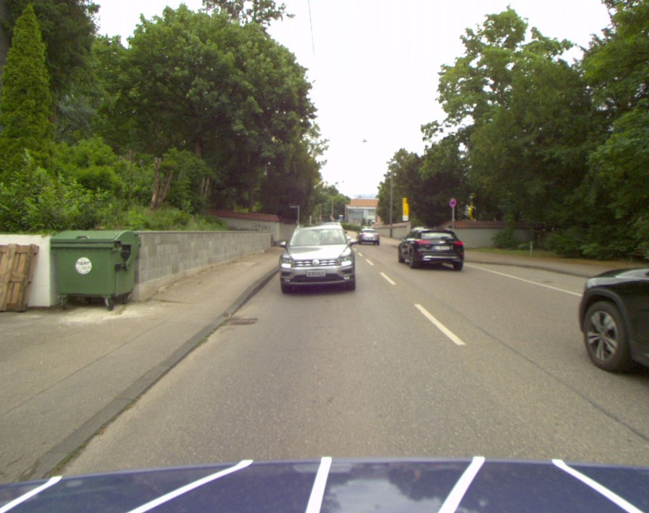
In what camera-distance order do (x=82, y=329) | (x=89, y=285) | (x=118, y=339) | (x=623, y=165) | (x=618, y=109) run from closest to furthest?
1. (x=118, y=339)
2. (x=82, y=329)
3. (x=89, y=285)
4. (x=623, y=165)
5. (x=618, y=109)

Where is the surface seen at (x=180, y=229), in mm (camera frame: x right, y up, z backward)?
(-5211, 996, -16252)

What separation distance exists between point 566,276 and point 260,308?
11.2 metres

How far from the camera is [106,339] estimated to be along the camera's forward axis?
6.72 meters

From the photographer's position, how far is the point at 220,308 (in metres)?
9.40

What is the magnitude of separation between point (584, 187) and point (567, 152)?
266cm

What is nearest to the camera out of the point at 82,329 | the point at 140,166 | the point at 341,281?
the point at 82,329

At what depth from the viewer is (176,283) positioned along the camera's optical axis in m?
11.5

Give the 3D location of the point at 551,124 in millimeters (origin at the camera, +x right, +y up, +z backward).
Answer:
(9700, 5662, -18991)

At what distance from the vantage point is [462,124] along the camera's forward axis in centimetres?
2898

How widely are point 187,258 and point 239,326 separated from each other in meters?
4.95

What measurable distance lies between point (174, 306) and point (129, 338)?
268cm

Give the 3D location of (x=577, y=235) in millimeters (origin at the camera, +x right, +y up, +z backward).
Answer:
(11832, 1000, -20971)

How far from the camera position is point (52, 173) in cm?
949

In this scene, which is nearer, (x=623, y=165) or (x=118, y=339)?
(x=118, y=339)

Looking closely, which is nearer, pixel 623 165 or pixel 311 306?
pixel 311 306

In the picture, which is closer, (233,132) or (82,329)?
(82,329)

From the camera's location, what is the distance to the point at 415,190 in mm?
34927

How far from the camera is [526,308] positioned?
915cm

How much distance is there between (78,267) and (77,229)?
10.0ft

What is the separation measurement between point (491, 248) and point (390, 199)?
3849 centimetres

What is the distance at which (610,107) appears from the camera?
19.4m

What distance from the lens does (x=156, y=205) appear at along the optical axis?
17.1 metres
